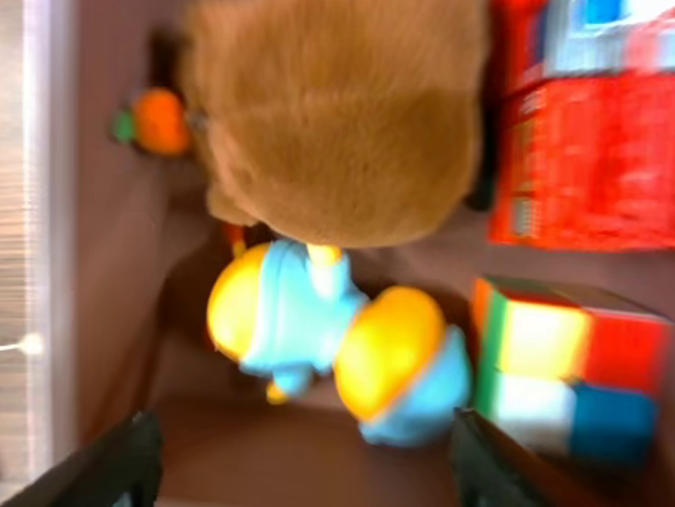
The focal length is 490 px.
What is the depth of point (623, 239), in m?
0.13
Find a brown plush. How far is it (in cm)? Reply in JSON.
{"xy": [330, 75], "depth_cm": 12.4}
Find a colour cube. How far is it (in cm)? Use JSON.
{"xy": [574, 342], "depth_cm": 15.4}
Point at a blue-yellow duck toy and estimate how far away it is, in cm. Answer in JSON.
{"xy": [300, 327], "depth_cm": 17.3}
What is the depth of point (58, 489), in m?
0.06
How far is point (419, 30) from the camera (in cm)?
12.1
